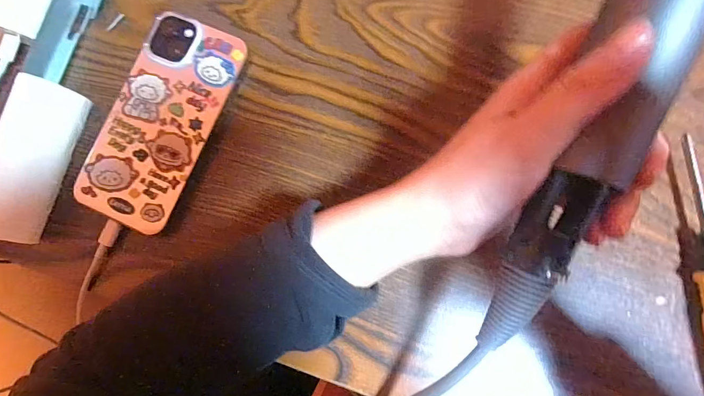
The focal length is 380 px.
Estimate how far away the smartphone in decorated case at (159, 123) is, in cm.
25.7
